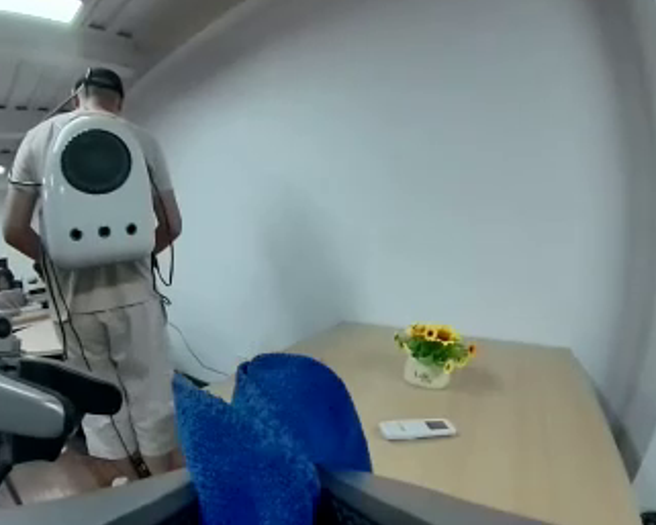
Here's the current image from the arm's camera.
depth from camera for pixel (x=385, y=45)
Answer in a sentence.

Its depth is about 131 cm.

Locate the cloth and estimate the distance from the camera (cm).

(x=250, y=517), 7 cm

